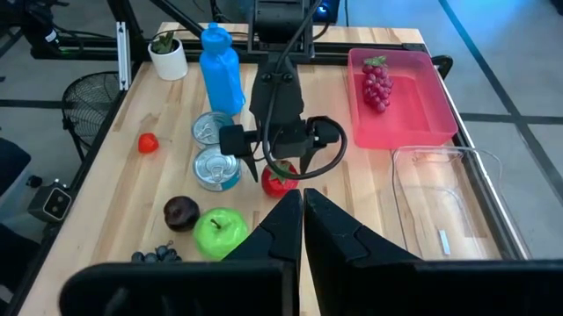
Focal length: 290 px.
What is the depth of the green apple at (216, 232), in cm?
40.7
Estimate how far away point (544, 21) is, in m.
2.474
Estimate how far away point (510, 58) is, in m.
2.167
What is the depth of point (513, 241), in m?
0.452
